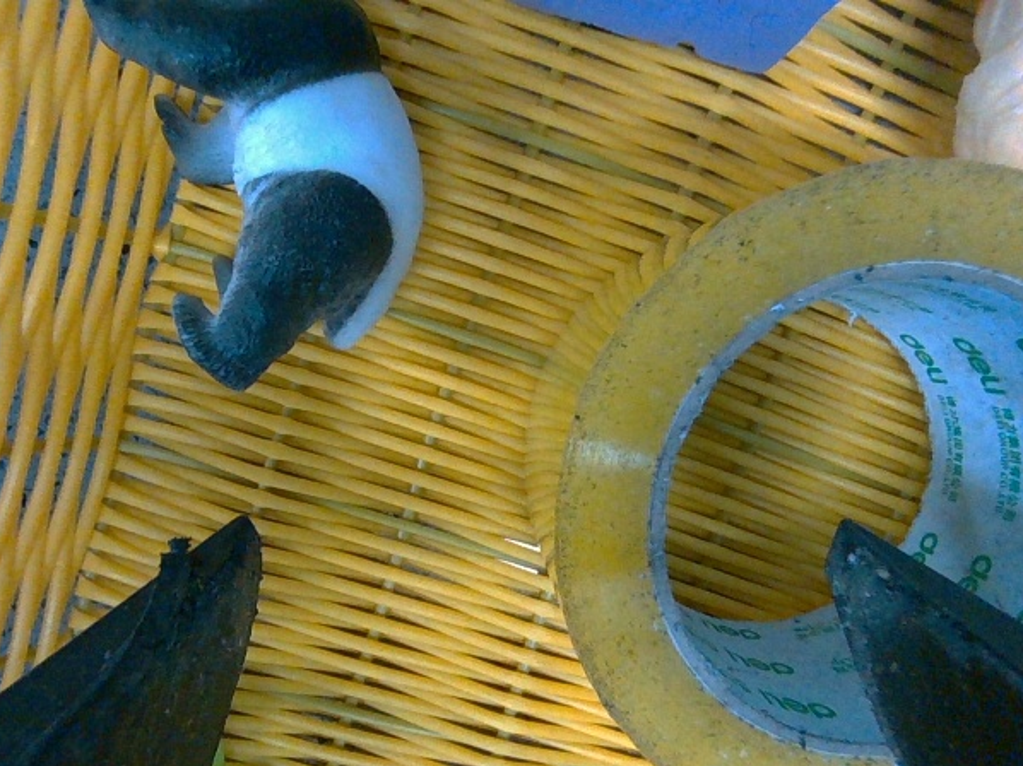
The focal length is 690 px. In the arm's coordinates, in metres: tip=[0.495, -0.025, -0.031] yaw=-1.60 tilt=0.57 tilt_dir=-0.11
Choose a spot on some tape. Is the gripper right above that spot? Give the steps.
Tape: pixel (606, 515)
Spot straight below the gripper: (544, 542)
Offset right in the picture ≈ 0.009 m
Offset up in the picture ≈ 0.004 m
Picture right, in the arm's axes = (cos(yaw), sin(yaw)) = (cos(-1.60), sin(-1.60)) = (-0.029, -1.000)
Picture up, in the arm's axes = (-sin(yaw), cos(yaw)) = (1.000, -0.029)
Move = offset right · picture right + offset up · picture up = 0.009 · (-0.029, -1.000) + 0.004 · (1.000, -0.029) = (0.004, -0.009) m
New position = tip + move = (0.495, -0.025) + (0.004, -0.009) = (0.499, -0.034) m
Length of the move = √(0.004² + (-0.009)²) = 0.010 m
Lined up (within 0.02 m)? 0.010 < 0.02, so yes
